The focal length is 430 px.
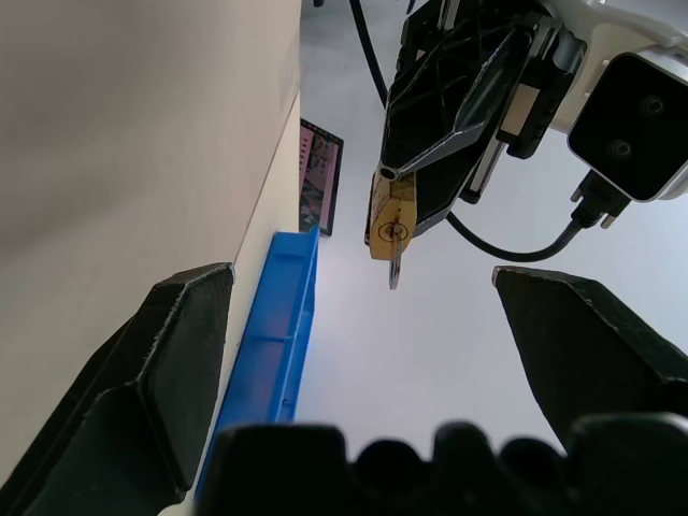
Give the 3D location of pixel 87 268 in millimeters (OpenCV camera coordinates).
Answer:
(-97, 4, 162)

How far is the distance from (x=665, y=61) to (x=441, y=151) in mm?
87

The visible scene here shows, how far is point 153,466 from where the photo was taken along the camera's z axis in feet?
0.214

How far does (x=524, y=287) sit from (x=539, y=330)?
12 mm

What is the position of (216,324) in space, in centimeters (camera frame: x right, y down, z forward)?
(-2.7, 1.4, 9.1)

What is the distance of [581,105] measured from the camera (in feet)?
0.518

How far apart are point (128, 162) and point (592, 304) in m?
0.177

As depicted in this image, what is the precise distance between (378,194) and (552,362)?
52 millimetres

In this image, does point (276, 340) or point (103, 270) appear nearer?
point (103, 270)

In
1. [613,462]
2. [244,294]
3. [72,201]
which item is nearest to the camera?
[613,462]

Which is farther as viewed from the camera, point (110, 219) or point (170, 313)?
point (110, 219)

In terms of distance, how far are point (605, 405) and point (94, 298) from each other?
0.176 meters

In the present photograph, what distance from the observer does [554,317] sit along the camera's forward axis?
79 millimetres

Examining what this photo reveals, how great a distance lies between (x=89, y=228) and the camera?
6.23 inches

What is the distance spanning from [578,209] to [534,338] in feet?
0.382

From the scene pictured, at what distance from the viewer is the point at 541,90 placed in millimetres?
136

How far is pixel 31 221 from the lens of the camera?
5.00 inches

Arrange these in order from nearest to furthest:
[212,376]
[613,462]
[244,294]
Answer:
[613,462]
[212,376]
[244,294]

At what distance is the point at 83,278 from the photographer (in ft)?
0.527

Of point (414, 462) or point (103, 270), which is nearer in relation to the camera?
point (414, 462)

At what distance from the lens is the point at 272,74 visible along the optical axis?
0.417m

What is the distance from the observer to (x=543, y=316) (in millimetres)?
84

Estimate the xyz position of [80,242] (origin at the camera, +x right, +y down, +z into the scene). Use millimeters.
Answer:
(-95, -6, 154)
